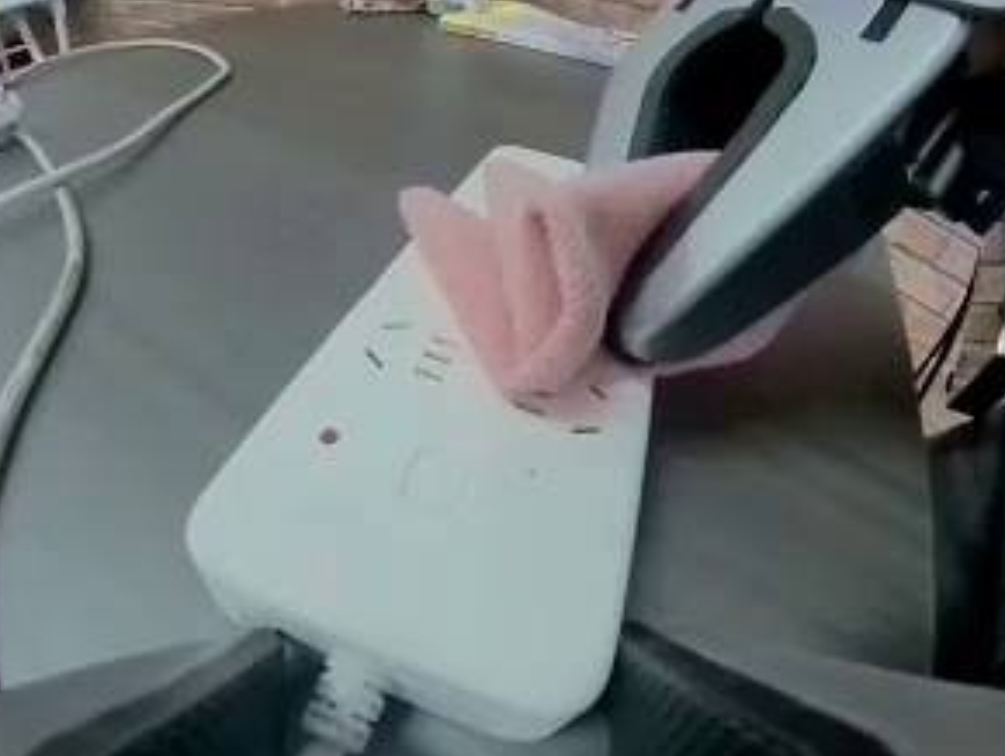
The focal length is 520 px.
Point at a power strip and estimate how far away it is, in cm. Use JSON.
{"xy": [403, 518], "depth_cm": 9.8}
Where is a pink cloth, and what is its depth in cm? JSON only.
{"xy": [528, 275], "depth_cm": 11.0}
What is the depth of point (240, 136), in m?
0.296
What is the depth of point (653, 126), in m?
0.127
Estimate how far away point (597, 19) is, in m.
0.682
